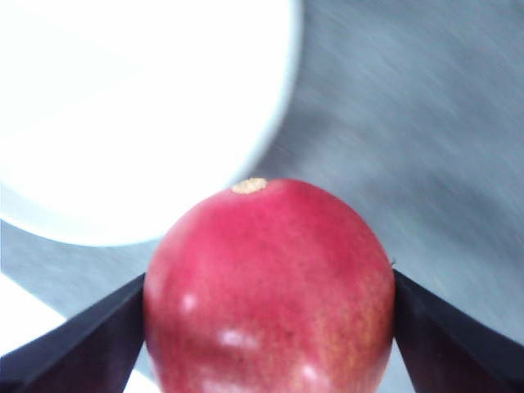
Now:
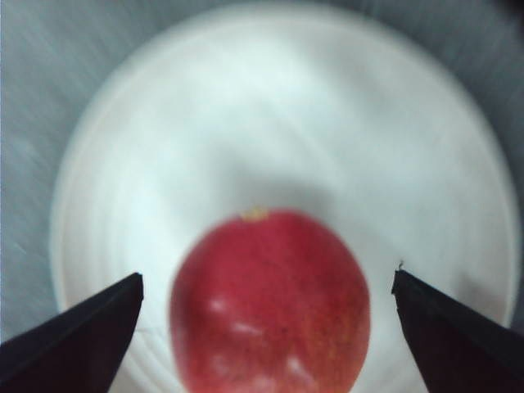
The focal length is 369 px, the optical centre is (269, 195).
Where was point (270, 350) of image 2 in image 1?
moved
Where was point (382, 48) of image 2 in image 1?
out of view
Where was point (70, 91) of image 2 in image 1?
out of view
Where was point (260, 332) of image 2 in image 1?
moved
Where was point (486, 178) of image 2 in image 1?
out of view
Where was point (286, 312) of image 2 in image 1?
moved
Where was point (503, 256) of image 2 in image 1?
out of view
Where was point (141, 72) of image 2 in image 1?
out of view
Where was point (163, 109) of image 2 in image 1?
out of view
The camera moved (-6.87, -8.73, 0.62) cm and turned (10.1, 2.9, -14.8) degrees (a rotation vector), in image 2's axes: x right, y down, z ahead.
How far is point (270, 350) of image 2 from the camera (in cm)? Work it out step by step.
Same point in image 1: it moved, so can't triangulate
Depth by eye ≈ 11.9 cm
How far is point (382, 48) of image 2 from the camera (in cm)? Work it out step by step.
Same point in image 1: out of view, so can't triangulate
Depth by eye ≈ 18.4 cm
